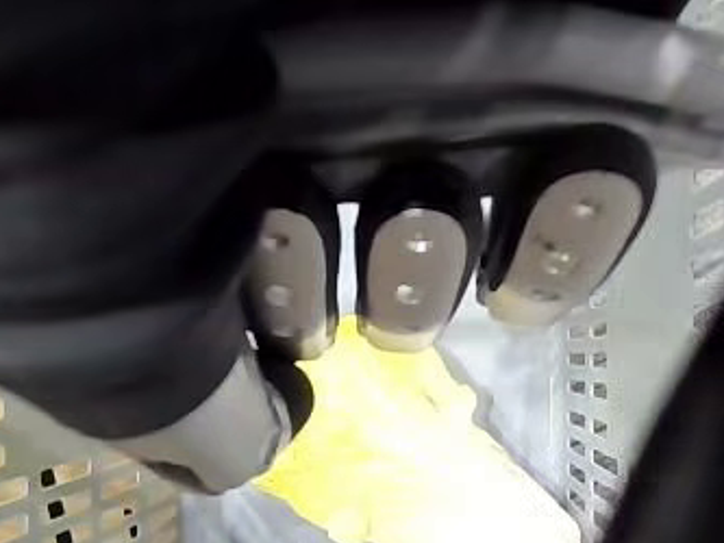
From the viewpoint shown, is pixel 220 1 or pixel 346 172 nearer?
pixel 220 1

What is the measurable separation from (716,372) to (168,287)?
5.6cm

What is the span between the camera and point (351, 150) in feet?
0.269

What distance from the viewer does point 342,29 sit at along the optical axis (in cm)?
6.8

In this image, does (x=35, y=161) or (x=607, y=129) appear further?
(x=607, y=129)

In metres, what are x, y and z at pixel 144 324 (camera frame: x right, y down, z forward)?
(-0.022, 0.005, 0.065)

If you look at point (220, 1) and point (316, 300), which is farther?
point (316, 300)

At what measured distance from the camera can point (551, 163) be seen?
83mm

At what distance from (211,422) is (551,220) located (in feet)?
0.166

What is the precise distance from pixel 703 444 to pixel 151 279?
59 millimetres

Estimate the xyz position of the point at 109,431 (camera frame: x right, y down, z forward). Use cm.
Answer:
(-3.1, 2.0, 7.7)

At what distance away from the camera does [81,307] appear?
0.199 ft

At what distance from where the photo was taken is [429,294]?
0.099 meters

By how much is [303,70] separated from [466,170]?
0.029m

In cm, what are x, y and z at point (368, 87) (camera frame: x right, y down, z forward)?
(0.0, -1.9, 7.2)

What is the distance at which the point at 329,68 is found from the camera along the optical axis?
7.0cm

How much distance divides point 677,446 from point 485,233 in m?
0.037

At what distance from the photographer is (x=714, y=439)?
0.071m

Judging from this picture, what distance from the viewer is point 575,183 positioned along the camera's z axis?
82mm

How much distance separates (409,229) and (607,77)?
0.089ft

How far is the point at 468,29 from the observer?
0.232ft
